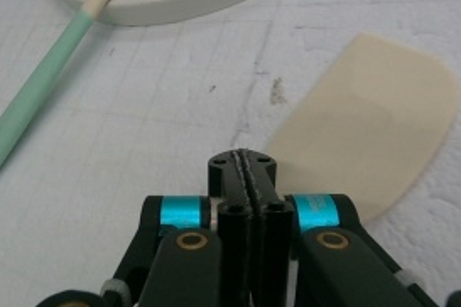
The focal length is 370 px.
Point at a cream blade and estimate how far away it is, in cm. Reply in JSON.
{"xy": [382, 118], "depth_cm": 10.7}
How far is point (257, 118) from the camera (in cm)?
12.3
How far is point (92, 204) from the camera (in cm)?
13.6
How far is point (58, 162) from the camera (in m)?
0.151
